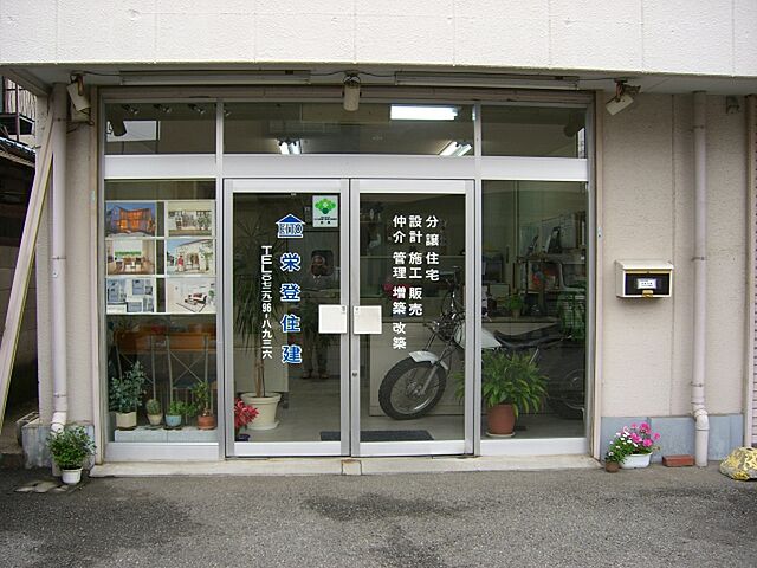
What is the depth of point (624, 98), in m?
5.619
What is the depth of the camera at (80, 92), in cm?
545.3
